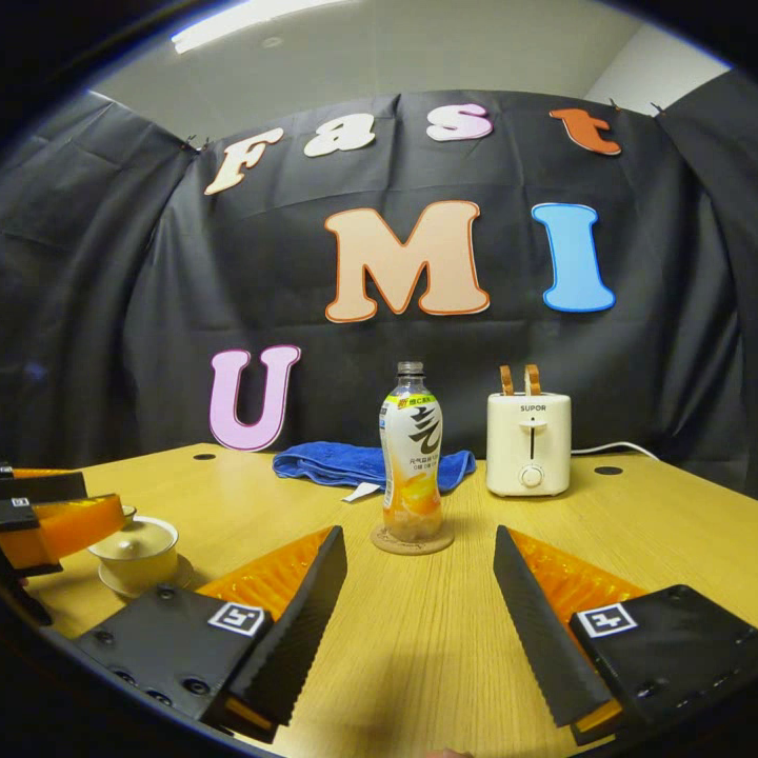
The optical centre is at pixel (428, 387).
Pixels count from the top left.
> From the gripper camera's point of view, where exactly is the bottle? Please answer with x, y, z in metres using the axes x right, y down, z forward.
(-0.019, 0.027, 0.321)
